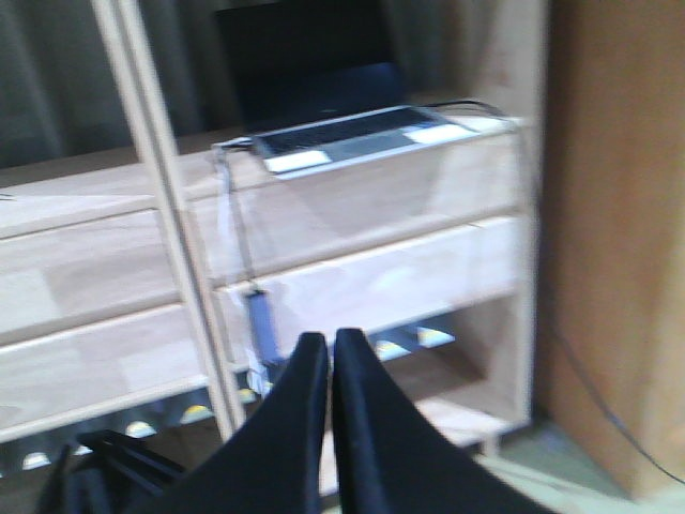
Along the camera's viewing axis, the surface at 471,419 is 1.16 metres out.
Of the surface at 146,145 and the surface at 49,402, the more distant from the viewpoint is the surface at 49,402.
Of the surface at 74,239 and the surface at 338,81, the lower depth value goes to the surface at 74,239.
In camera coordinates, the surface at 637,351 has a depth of 0.96 metres.
